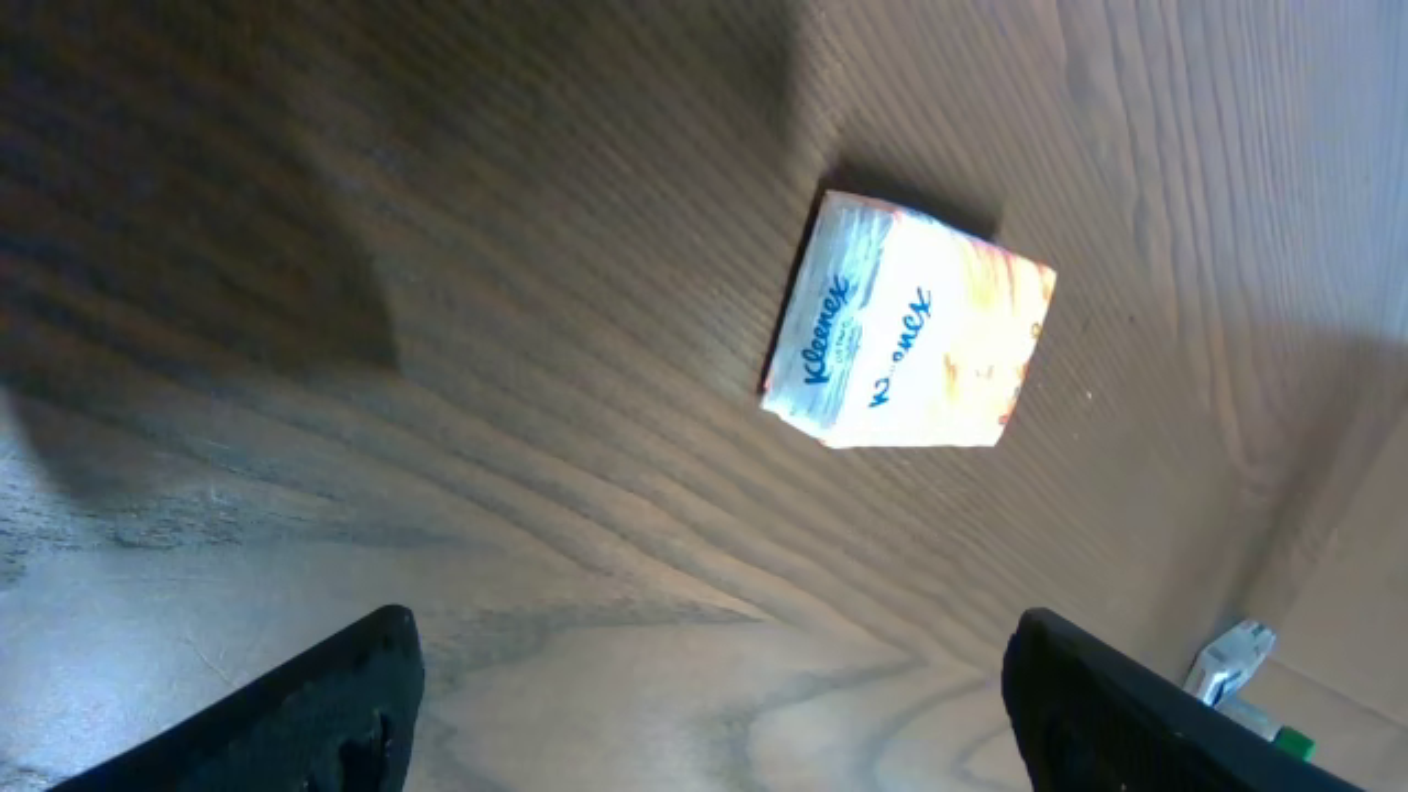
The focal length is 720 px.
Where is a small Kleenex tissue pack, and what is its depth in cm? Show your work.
Location: (916, 306)
Endpoints: (872, 446), (944, 226)
Size in the image = √((944 - 872)² + (446 - 226)²) = 231 px
Actual size ≈ 5.1 cm
Distance = focal length · actual size / size in the image = 720 · 5.1 / 231 = 15.9 cm
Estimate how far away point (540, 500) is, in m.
0.149
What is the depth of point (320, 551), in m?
0.125
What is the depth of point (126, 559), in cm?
10.8
